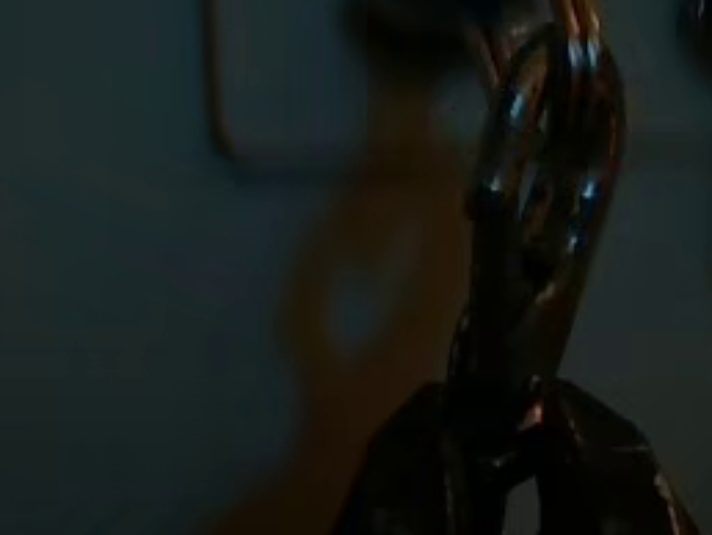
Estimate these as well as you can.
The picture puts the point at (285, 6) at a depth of 0.118 metres.
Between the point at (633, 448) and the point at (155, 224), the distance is 0.057 metres.
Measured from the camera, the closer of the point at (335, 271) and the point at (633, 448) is the point at (633, 448).
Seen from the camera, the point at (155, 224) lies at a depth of 0.120 metres.
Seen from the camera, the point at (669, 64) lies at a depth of 0.132 metres.
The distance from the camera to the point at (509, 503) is 0.126 metres.
